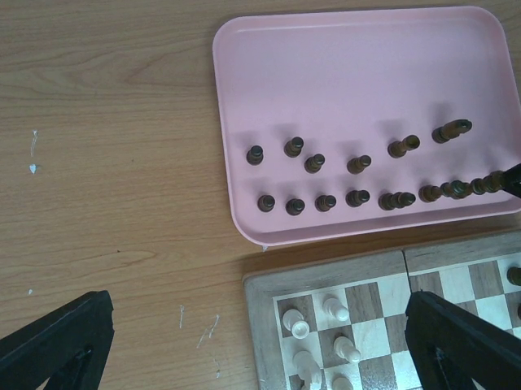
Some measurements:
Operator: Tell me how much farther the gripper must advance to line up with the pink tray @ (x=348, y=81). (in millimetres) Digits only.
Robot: 266
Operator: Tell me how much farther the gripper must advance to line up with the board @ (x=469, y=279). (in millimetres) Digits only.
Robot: 155
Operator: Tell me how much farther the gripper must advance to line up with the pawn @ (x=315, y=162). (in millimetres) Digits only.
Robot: 198
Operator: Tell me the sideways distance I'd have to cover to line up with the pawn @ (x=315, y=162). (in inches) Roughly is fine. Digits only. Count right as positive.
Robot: +2
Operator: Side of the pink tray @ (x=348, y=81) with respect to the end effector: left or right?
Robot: right
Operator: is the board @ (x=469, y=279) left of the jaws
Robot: No
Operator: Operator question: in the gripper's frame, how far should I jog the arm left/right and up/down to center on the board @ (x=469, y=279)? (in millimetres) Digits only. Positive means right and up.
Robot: +189, -116
